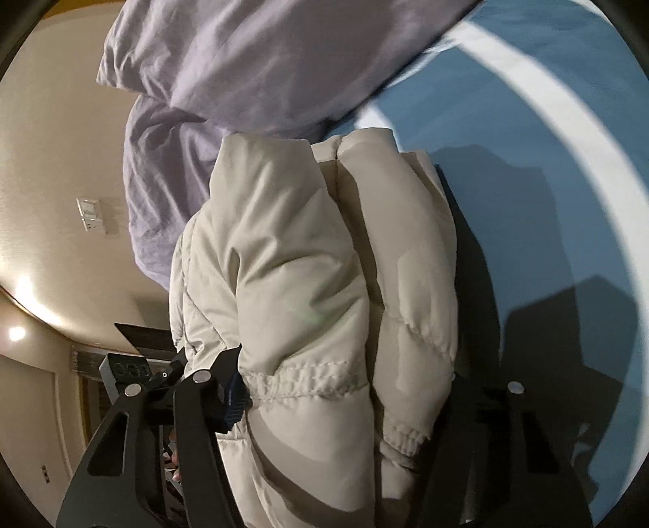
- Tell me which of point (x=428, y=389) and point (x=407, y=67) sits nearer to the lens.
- point (x=428, y=389)
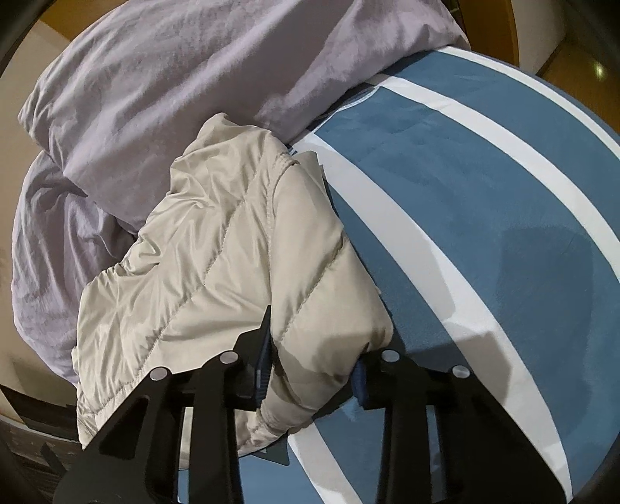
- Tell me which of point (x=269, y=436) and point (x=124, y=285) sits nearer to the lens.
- point (x=269, y=436)
